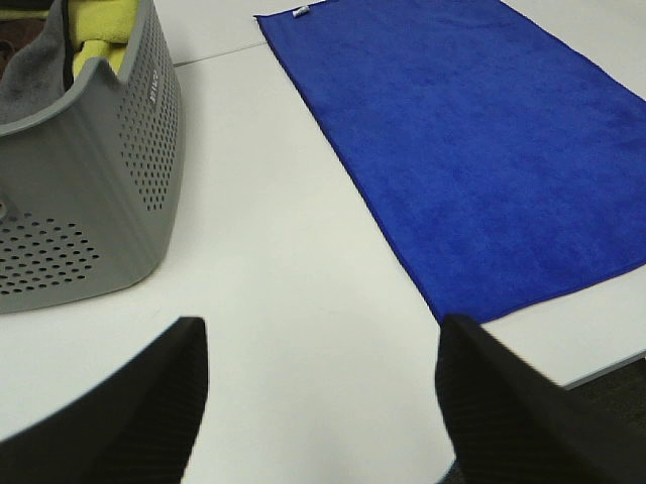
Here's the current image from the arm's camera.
Checking the point at (458, 308) against the point at (596, 159), the one with less depth is the point at (458, 308).
Measured from the camera, the point at (324, 201) is 19.6 inches away.
The point at (458, 308) and the point at (332, 116) are 11.0 inches apart.
The point at (320, 349) is at a depth of 15.5 inches.
